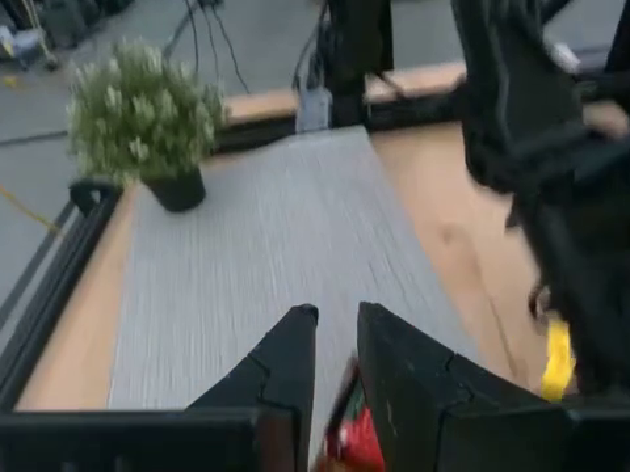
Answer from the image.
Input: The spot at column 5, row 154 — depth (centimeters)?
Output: Roughly 262.6cm.
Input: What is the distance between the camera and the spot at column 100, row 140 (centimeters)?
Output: Roughly 45.4cm.
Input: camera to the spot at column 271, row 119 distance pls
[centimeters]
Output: Roughly 68.0cm.
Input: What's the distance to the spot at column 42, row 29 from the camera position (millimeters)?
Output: Roughly 3614mm.
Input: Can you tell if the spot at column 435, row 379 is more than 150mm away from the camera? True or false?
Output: False.
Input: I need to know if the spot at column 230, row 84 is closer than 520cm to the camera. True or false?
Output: True.
